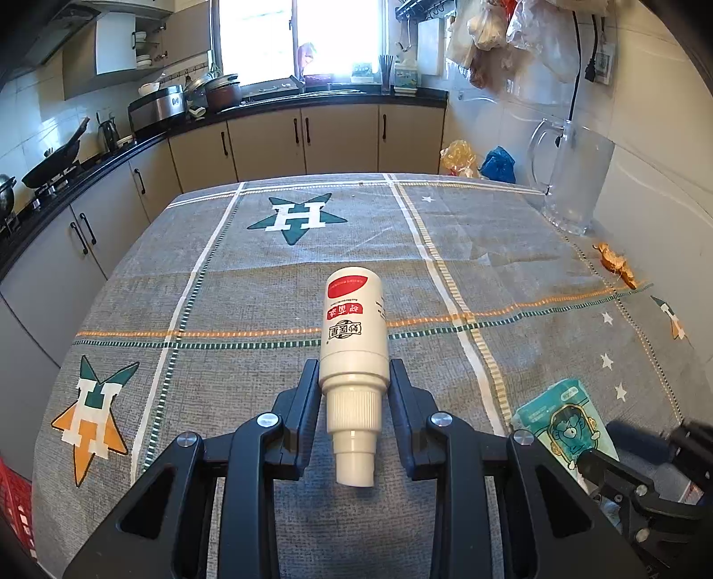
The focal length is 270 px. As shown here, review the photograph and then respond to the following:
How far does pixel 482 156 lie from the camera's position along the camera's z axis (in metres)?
0.85

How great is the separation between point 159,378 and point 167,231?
212mm

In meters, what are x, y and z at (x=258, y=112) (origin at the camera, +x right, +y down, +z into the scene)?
(-0.457, -0.870, 1.030)

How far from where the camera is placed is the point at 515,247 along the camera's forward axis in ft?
0.81

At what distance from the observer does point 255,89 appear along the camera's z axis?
135.0 cm

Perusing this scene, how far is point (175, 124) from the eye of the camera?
1.02 meters

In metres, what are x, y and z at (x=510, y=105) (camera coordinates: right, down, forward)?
(0.502, -0.615, 0.615)

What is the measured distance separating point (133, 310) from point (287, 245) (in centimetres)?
15.7

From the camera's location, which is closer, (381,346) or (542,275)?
(381,346)

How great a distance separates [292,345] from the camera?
16.6cm

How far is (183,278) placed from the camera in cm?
21.1

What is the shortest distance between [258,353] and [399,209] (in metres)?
0.22

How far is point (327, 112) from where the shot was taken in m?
1.07

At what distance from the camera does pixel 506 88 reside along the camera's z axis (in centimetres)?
60.2

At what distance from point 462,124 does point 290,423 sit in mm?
1276

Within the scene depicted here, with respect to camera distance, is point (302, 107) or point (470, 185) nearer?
point (470, 185)

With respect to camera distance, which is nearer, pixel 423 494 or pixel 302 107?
pixel 423 494
